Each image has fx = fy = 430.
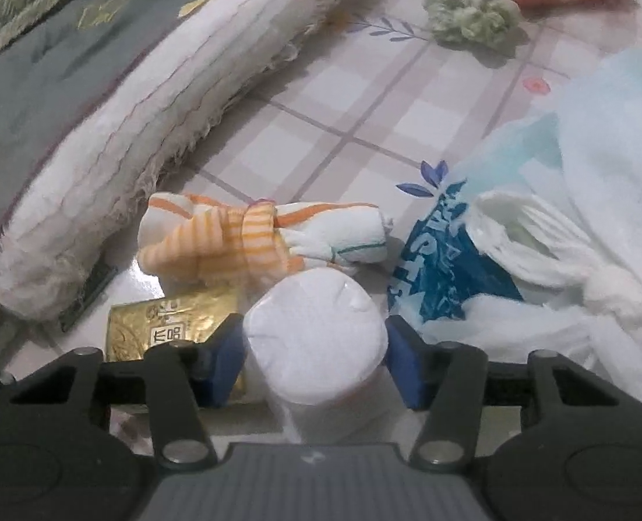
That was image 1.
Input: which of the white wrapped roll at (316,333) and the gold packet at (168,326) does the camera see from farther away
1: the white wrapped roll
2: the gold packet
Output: 2
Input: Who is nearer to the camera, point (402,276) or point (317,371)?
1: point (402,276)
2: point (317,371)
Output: 2
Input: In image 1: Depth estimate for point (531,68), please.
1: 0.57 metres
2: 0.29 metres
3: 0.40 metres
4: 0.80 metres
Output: 2
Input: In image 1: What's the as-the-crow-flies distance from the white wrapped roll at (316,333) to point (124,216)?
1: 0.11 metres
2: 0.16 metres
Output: 2
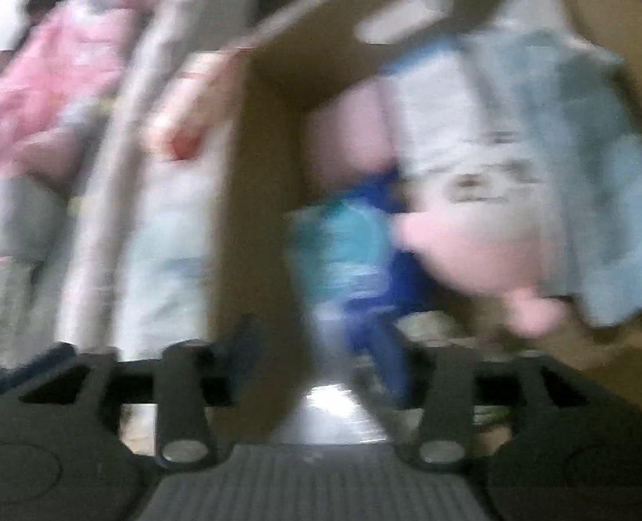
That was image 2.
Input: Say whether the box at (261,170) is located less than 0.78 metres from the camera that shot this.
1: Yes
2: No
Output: 1
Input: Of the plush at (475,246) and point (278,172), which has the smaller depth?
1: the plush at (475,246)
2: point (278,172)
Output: 1
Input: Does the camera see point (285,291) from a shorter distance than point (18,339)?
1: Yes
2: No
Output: 1
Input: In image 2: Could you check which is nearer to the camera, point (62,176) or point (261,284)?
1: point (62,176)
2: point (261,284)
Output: 2
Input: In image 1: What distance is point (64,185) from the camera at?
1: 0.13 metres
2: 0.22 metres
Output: 2
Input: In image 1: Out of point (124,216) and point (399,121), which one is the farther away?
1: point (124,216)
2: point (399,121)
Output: 2
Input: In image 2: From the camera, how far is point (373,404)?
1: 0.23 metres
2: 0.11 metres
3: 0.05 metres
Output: 1
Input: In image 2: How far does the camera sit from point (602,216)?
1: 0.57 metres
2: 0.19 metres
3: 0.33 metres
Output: 2
